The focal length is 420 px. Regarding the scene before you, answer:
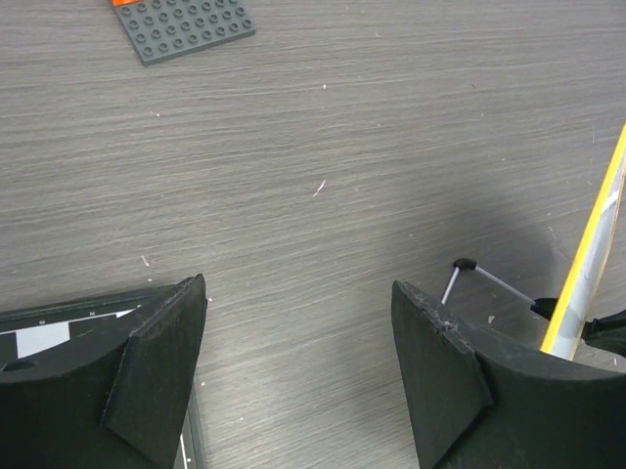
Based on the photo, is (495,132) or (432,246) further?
(495,132)

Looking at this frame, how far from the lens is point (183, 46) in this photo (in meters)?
0.426

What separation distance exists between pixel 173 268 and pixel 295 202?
0.448 ft

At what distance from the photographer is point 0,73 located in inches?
14.58

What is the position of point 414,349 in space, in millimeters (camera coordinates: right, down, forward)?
(29, 33, 120)

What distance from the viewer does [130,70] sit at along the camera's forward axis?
410 mm

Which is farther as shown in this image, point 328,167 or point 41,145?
point 328,167

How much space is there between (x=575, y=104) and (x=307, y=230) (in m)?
0.461

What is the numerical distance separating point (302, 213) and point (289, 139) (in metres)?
0.082

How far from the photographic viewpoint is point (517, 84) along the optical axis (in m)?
0.582

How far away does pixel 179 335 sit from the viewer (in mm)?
117

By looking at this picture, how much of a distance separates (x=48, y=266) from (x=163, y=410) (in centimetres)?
30.6

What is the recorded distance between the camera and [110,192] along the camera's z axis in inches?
14.82

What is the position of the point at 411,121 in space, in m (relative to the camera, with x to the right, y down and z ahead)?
(0.117, -0.135, 0.507)

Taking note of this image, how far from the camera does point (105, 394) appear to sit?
7.4 centimetres

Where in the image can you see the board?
(592, 244)

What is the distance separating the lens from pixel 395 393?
418 millimetres
